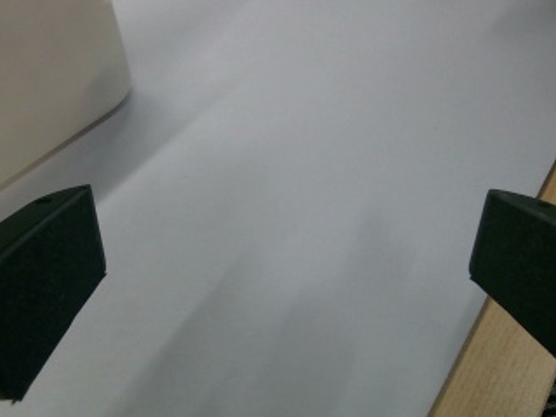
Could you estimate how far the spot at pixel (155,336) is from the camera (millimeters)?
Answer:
around 128 mm
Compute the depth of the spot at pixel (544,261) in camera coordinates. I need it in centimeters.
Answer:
around 7.6 cm
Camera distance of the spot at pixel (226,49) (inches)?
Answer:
around 8.5 in
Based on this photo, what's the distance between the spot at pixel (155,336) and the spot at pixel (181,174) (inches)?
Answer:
around 2.8 in
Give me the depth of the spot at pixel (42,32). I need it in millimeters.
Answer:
around 134 mm
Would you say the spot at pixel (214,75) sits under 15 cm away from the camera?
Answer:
no
